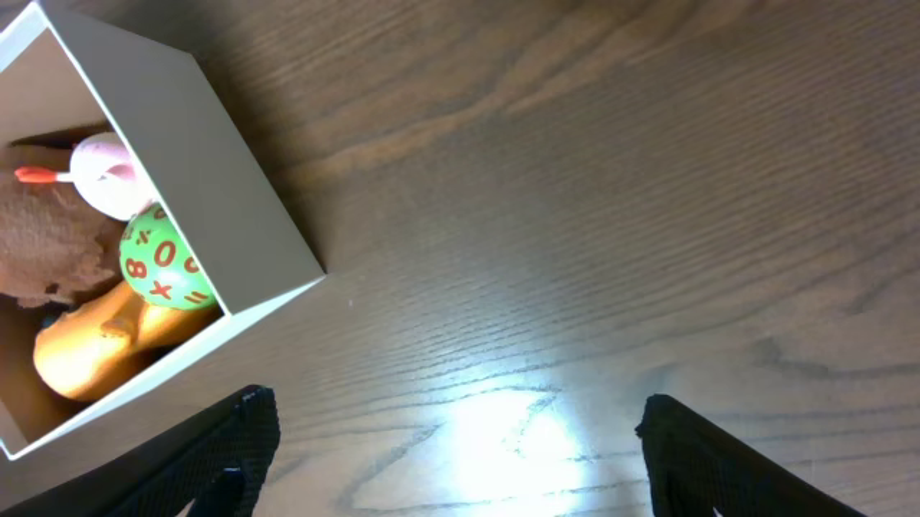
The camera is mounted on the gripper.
Input: Fill the blank with left or right so the sentence is correct for the camera view: 'The gripper is not to the ___ of the brown plush.'
A: left
B: right
Output: A: left
Input: Suppose the picture is rotated 270 degrees counterclockwise. Is the brown plush then in the top or bottom half?
A: top
B: bottom
Output: A: top
Input: If this photo were mirrored left to right, would the yellow toy end up on the right half?
A: no
B: yes
Output: B: yes
Input: To separate the yellow toy from the gripper, is it good advice to move the yellow toy toward the camera image's left?
A: yes
B: no
Output: A: yes
